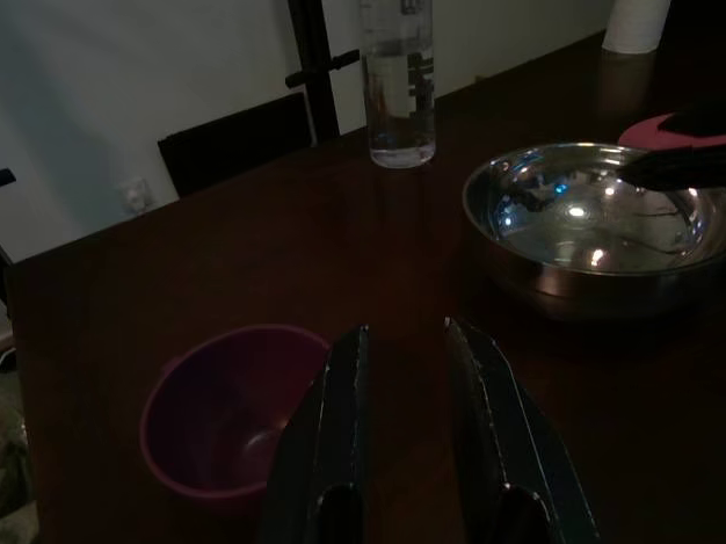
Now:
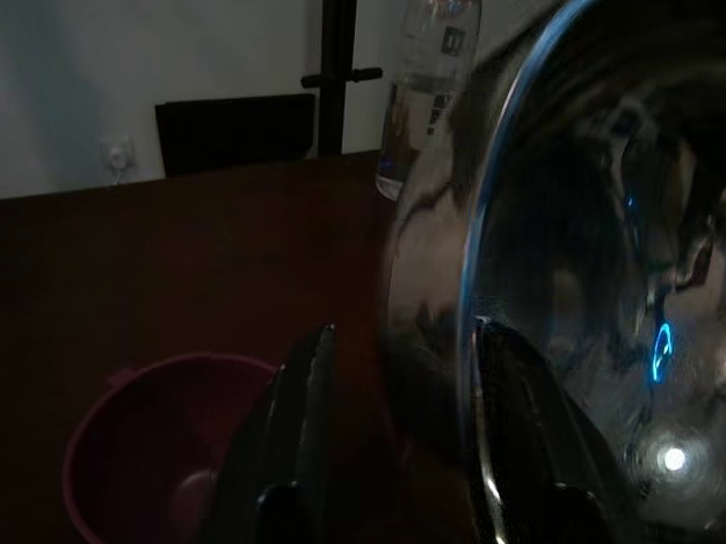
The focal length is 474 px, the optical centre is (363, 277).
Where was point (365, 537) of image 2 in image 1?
[418, 457]
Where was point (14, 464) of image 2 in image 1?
[109, 458]
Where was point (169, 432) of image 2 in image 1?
[228, 401]
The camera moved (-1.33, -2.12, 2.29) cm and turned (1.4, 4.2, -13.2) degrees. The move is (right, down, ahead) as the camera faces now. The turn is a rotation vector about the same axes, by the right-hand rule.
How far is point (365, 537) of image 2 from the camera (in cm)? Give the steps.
Same point in image 1: (418, 457)
Lens distortion: small
Without the rotation = (418, 457) rotated by (-1.4, -4.2, 13.2) degrees = (340, 474)
Disparity in y = 474 - 537 = -63 px
Pixels from centre = 474 - 277 = 197 px
Depth = (focal length * move down - pixels from centre * move ahead) / disparity = (474 * (-2.12) - 197 * 2.29) / (-63) = (-1004.88 - 451.13) / (-63) = -1456.01 / (-63) = 23.1 cm
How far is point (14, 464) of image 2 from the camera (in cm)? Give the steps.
Same point in image 1: (109, 458)
Lens distortion: small
Without the rotation = (109, 458) rotated by (-1.4, -4.2, 13.2) degrees = (21, 409)
Disparity in y = 409 - 464 = -55 px
Pixels from centre = 409 - 277 = 132 px
Depth = (focal length * move down - pixels from centre * move ahead) / disparity = (474 * (-2.12) - 132 * 2.29) / (-55) = (-1004.88 - 302.28) / (-55) = -1307.16 / (-55) = 23.8 cm
